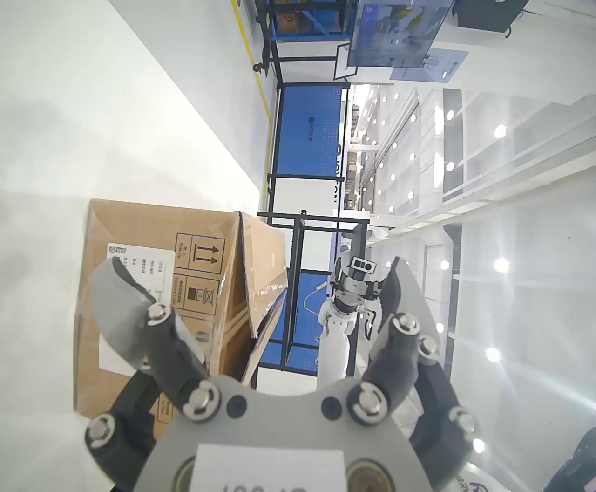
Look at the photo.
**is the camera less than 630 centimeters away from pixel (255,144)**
yes

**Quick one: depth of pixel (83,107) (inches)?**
Maybe 7.8 inches.

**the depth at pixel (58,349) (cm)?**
19.6 centimeters, roughly.

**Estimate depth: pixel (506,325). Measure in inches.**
It's 143.1 inches away.

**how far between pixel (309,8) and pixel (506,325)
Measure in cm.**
They're about 540.8 centimeters apart.

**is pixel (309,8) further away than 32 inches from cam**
yes

